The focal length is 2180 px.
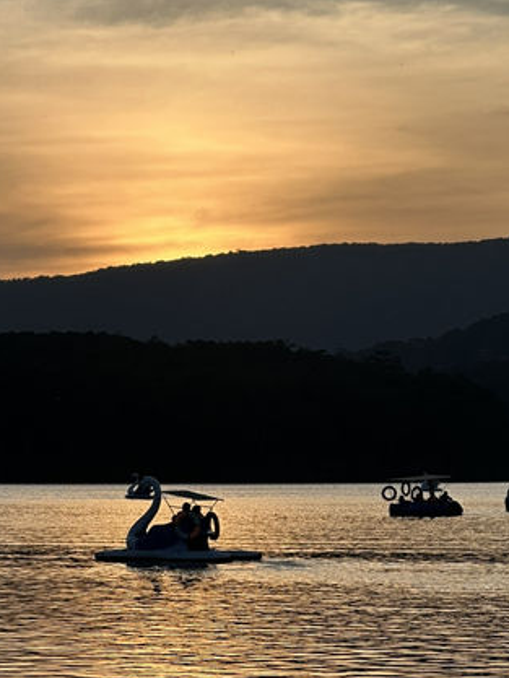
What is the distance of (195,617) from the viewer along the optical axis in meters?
78.6

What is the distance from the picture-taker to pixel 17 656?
6084cm

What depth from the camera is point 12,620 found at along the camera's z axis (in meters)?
76.0

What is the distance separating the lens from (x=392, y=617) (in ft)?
256

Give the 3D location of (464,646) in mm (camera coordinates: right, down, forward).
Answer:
(6192, 9074, 64513)

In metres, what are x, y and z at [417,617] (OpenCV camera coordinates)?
(5.80, 9.92, 77.91)

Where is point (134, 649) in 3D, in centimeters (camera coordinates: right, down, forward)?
(-351, 907, 6374)

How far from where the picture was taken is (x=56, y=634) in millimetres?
69389

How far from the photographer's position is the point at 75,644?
2574 inches

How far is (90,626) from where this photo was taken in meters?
73.4

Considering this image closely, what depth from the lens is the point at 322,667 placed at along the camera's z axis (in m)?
57.4

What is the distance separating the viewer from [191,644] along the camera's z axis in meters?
65.6
